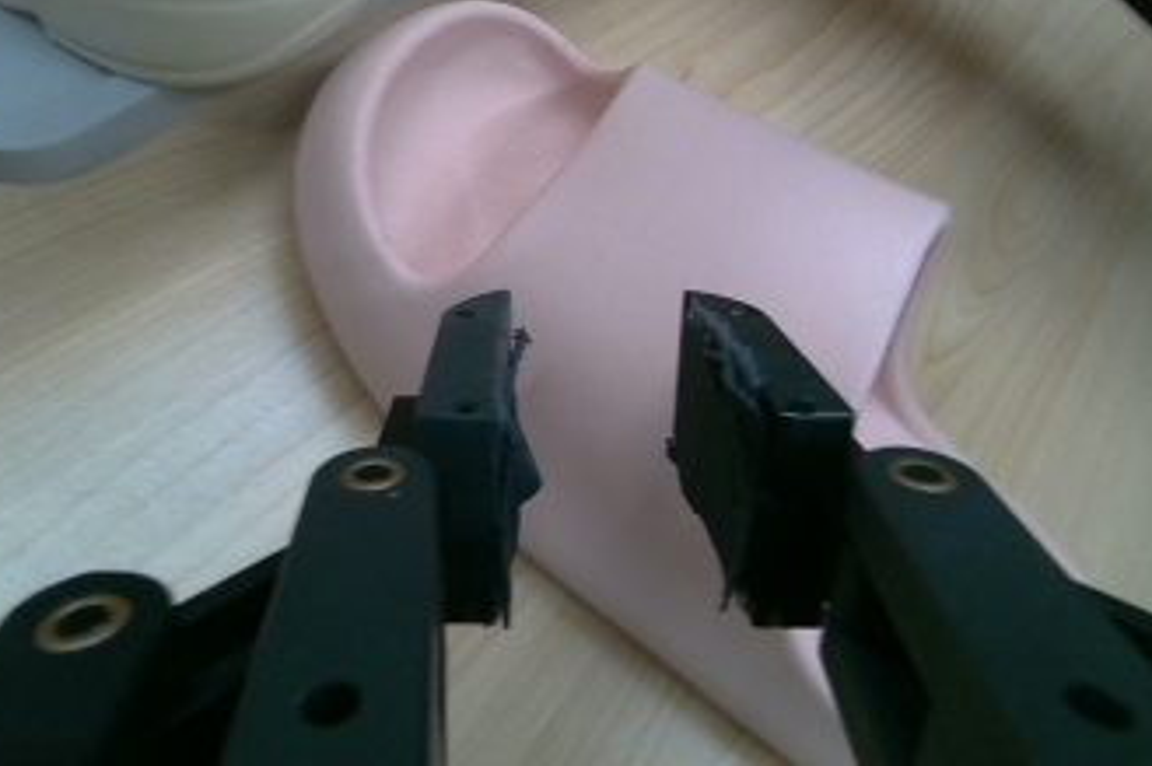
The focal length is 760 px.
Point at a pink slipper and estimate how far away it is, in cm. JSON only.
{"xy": [474, 92], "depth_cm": 19.4}
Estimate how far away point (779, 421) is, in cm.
7.5
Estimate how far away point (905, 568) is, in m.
0.063
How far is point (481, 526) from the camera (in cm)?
7.8
